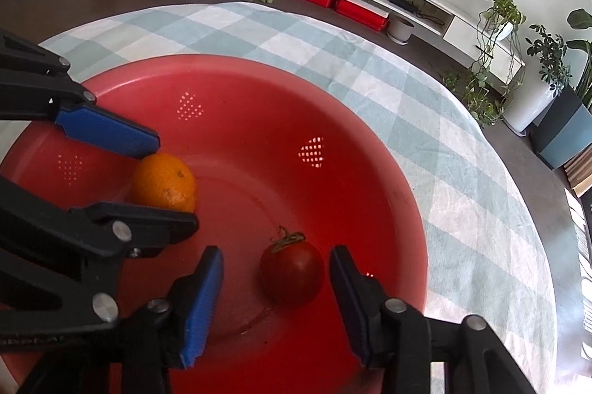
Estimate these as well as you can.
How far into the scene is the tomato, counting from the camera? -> 4.8 inches
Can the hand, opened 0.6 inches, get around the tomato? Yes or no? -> no
